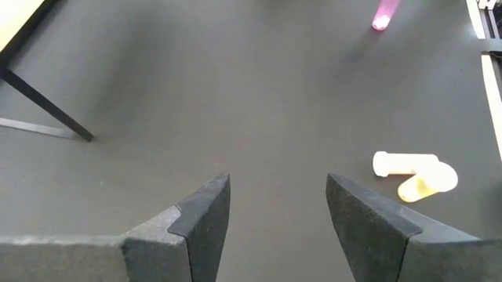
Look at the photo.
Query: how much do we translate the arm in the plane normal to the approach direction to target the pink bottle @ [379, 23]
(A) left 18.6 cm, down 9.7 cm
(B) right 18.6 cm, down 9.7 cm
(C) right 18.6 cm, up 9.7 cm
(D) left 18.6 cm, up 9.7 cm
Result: (C) right 18.6 cm, up 9.7 cm
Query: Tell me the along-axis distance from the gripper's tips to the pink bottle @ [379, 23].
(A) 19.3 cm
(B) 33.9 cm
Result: (B) 33.9 cm
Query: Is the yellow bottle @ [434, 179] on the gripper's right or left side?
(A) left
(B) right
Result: (B) right
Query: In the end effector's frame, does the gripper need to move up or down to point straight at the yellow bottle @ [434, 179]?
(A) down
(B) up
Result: (A) down
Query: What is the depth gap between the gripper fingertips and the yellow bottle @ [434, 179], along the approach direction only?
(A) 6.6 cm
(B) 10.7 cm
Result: (B) 10.7 cm
